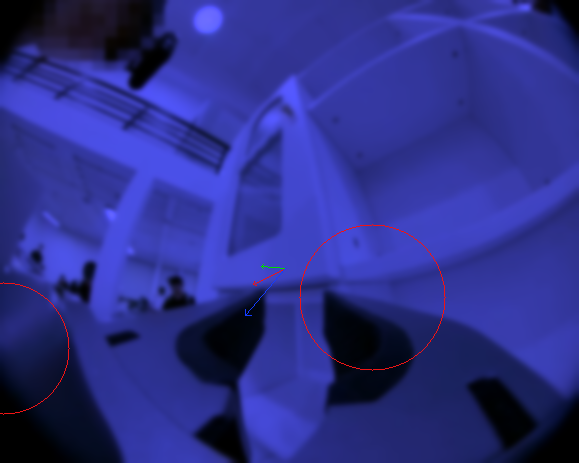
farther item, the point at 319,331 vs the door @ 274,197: the point at 319,331
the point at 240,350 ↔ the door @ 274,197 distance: 7.6 inches
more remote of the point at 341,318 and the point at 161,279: the point at 161,279
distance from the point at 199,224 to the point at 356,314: 114.0 inches
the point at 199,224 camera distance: 97.0 inches
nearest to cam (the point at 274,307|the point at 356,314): the point at 356,314
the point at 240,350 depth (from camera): 3.0 inches
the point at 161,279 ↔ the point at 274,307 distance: 238.2 inches
